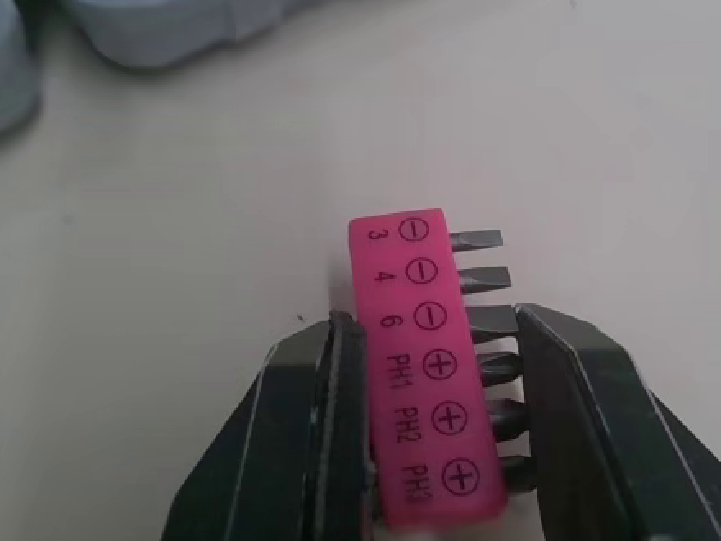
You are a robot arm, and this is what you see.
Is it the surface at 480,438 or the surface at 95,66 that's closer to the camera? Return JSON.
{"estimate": "surface at 480,438"}
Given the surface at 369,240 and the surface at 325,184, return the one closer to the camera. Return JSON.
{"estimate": "surface at 369,240"}
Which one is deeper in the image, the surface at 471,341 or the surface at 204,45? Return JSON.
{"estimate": "surface at 204,45"}
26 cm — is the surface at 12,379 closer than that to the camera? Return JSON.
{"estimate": true}
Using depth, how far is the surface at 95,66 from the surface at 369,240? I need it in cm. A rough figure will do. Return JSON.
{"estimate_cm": 8}
